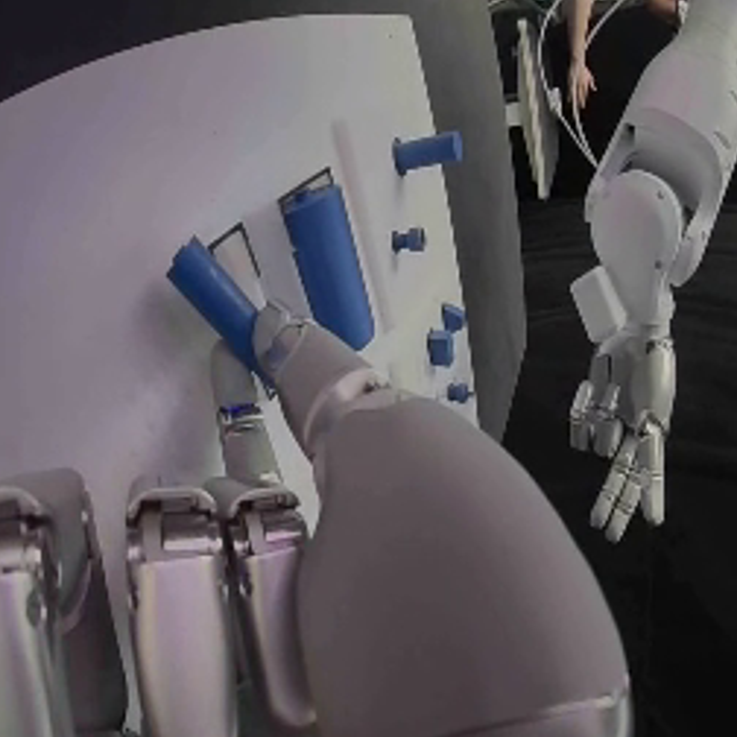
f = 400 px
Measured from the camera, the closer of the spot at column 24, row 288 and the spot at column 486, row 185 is the spot at column 24, row 288.
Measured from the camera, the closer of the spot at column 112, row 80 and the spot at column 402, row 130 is the spot at column 112, row 80.
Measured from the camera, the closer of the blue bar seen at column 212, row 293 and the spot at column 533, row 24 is the blue bar seen at column 212, row 293.
